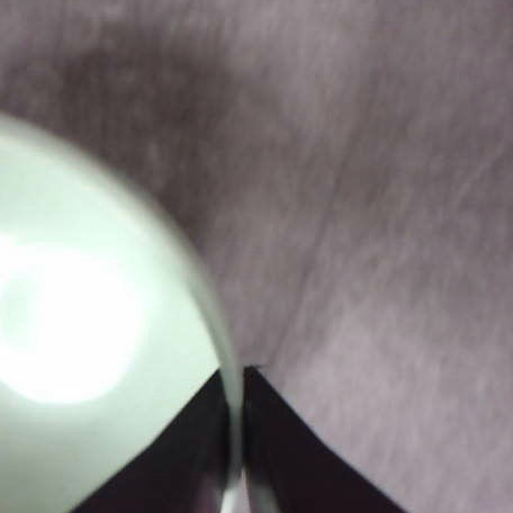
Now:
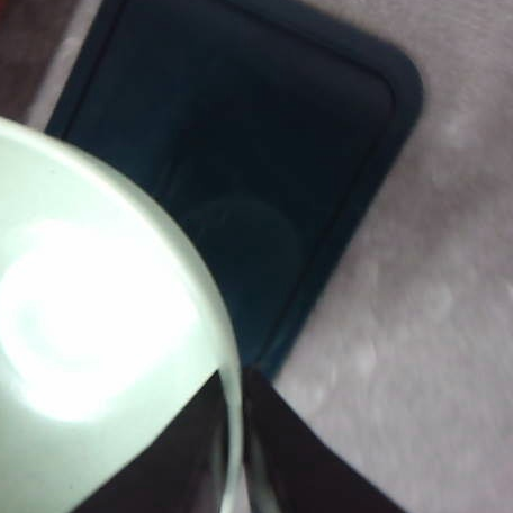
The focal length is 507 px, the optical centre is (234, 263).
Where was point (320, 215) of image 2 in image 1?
out of view
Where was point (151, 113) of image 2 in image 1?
out of view
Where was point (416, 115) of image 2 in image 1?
out of view
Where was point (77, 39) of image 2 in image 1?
out of view
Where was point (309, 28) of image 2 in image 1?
out of view
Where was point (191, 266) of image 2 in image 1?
moved
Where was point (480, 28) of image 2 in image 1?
out of view
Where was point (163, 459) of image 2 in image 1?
on the gripper
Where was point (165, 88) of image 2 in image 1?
out of view
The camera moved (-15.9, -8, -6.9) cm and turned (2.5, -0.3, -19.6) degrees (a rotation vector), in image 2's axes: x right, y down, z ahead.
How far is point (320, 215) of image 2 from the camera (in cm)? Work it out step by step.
In image 1: out of view, so can't triangulate
Depth ≈ 23.9 cm
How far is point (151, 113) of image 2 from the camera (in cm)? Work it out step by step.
In image 1: out of view, so can't triangulate
Depth ≈ 25.1 cm
